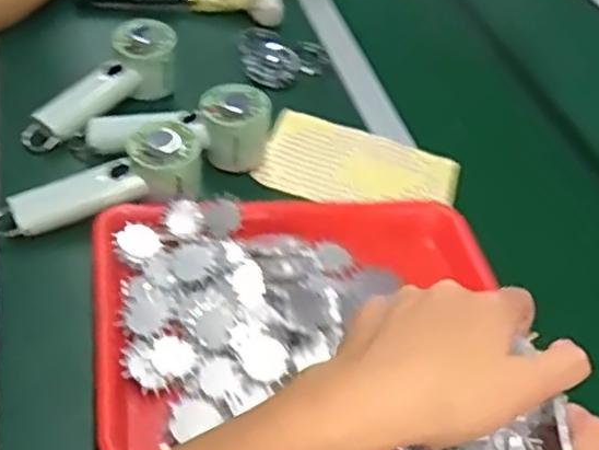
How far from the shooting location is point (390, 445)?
325 mm

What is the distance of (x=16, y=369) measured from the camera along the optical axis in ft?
2.03

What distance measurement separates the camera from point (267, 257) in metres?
0.61

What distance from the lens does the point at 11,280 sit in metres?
0.60

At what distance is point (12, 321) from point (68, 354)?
0.197 ft

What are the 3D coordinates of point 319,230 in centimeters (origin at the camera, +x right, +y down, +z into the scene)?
(1.5, 0.6, 67.4)

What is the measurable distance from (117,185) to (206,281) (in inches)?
4.87

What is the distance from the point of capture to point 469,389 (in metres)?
0.34

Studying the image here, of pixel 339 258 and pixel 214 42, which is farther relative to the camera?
pixel 214 42

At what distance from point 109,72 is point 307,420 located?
50.7 cm

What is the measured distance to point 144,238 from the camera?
23.87 inches

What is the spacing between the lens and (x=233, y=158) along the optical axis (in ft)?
2.32

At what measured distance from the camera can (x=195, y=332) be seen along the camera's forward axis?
1.782 feet

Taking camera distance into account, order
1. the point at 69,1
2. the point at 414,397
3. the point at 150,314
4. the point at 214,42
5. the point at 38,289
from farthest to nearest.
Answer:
the point at 214,42 → the point at 69,1 → the point at 38,289 → the point at 150,314 → the point at 414,397

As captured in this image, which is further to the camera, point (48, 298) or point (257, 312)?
point (48, 298)

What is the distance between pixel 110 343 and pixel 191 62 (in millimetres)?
482

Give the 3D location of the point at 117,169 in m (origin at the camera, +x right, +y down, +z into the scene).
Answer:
(-0.165, -0.050, 0.631)

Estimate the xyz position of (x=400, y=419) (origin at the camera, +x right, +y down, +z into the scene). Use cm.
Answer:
(4.2, 8.6, 32.8)

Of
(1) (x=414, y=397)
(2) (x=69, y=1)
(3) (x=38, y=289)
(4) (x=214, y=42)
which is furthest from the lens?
(4) (x=214, y=42)

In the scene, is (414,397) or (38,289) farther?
(38,289)

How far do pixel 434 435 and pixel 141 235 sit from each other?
34.7 centimetres

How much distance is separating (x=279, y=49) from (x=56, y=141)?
0.29 m

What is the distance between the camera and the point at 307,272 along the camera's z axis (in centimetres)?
60.0
